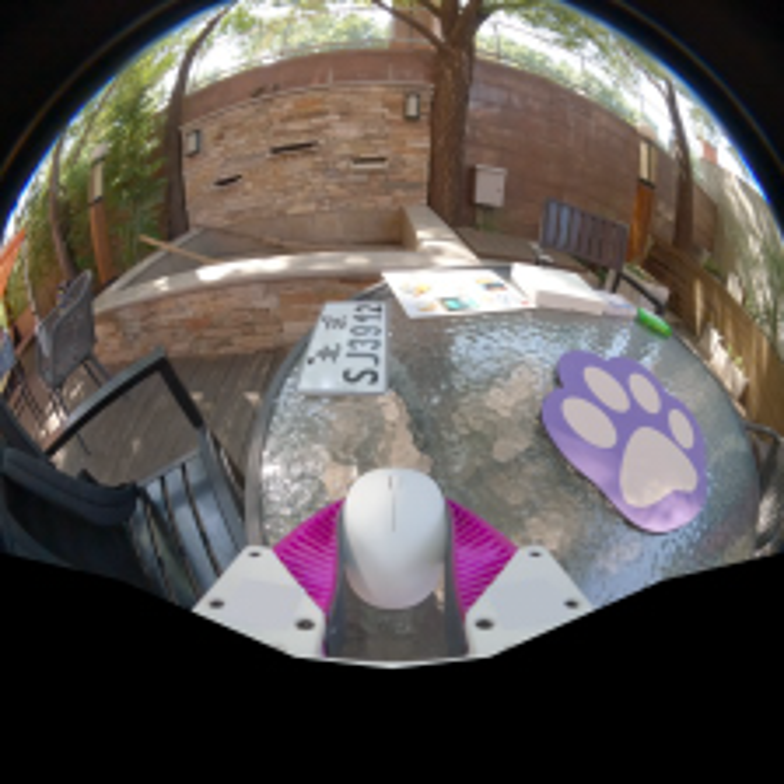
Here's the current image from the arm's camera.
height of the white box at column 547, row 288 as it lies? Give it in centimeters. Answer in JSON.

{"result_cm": 2.9}

